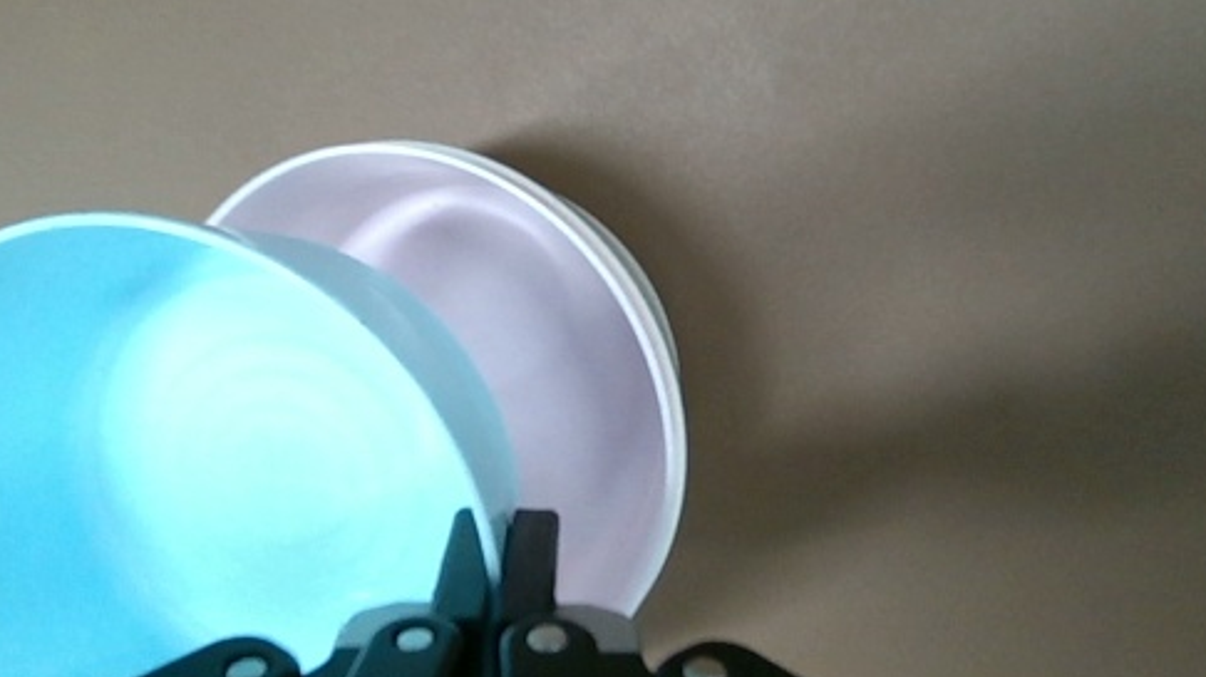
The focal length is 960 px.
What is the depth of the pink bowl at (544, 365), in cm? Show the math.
Physical size ≈ 11.9 cm
Edge pixels: (337, 147), (679, 513)
Size in the image = √((679 - 337)² + (513 - 147)²) = 501 px
Depth = focal length × physical size / size in the image = 960 × 11.9 / 501 = 22.8 cm
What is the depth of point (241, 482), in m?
0.191
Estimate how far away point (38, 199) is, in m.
0.294
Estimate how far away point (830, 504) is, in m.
0.225
